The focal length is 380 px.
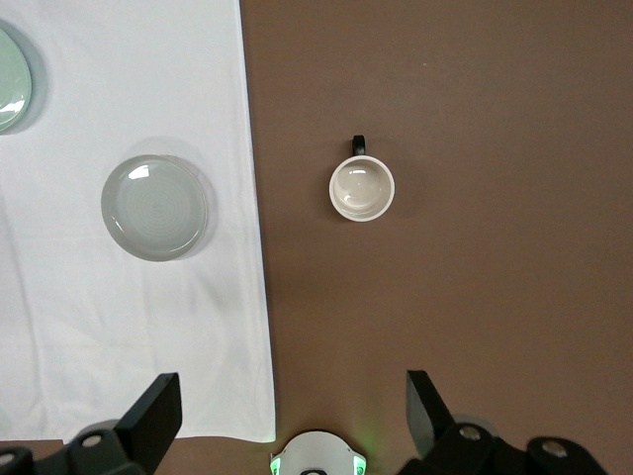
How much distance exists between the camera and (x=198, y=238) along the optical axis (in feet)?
2.176

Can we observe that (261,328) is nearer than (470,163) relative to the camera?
No

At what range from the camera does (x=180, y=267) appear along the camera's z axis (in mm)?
683

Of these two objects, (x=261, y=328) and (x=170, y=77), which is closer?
(x=170, y=77)

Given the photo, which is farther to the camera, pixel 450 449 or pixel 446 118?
pixel 446 118

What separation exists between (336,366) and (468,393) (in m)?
0.249

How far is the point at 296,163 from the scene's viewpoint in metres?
0.637

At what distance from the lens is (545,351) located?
26.73 inches

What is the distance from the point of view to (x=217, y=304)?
694 millimetres

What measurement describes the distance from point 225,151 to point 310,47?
0.707 ft

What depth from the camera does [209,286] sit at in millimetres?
688

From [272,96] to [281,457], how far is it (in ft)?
2.170

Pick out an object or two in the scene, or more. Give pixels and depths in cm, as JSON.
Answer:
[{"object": "gray plate", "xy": [154, 207], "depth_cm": 65.8}, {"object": "white mug", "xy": [361, 189], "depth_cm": 63.2}]

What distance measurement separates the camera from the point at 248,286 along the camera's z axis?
0.684 m

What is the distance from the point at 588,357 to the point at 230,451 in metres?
0.697

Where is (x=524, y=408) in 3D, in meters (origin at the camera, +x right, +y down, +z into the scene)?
(0.382, 0.314, 0.704)

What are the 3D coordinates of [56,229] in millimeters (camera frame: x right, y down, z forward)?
(-471, -18, 681)

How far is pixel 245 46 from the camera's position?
60.3 cm
